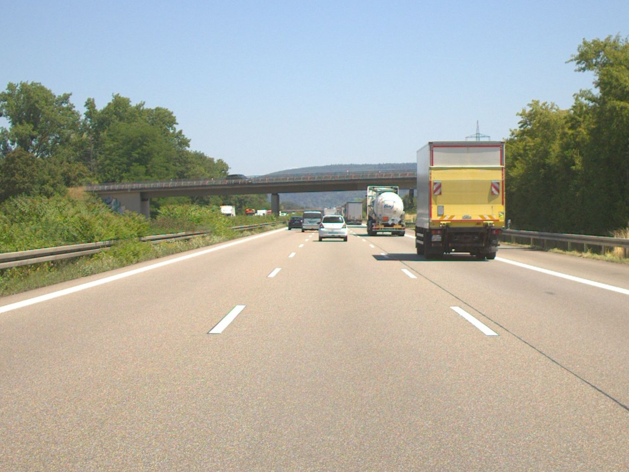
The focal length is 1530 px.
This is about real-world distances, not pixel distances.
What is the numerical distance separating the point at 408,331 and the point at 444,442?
9.28 m

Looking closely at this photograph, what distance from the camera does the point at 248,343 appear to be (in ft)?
57.8

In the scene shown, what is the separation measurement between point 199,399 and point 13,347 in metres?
5.12

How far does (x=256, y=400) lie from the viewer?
1240 centimetres

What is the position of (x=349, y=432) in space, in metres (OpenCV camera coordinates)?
(0.25, 1.36, 10.65)

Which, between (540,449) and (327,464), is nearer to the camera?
(327,464)

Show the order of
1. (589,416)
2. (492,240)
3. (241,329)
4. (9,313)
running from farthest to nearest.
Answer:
(492,240) > (9,313) > (241,329) > (589,416)

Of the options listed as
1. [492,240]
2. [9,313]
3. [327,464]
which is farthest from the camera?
[492,240]

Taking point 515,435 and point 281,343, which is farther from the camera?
point 281,343

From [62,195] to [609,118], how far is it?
98.4 ft

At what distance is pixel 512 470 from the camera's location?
356 inches

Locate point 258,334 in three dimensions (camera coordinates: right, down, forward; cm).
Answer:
(-70, 122, 1909)

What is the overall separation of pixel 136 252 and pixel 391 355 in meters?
29.1

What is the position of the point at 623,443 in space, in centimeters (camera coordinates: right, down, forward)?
(207, 138, 1017)

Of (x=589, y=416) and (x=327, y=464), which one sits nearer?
(x=327, y=464)

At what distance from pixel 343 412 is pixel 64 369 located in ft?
13.4

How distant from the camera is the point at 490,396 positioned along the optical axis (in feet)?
41.8

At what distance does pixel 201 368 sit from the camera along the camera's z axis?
48.9 ft

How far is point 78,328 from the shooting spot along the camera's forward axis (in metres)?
19.8

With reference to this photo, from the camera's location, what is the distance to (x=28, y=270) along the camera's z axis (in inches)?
1229

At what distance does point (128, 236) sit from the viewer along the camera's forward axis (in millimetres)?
45837

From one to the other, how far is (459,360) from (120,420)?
5486 mm

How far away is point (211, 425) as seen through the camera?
10879 millimetres
